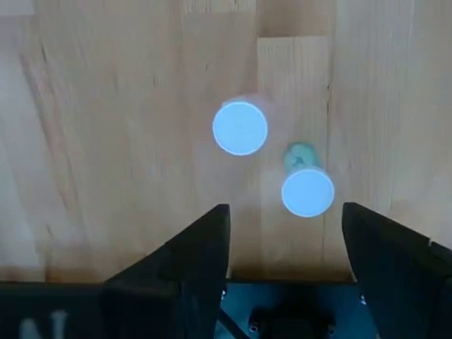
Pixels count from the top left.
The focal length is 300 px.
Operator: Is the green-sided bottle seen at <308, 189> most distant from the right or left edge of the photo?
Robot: left
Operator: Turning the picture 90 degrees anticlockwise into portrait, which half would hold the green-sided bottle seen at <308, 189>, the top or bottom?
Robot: top
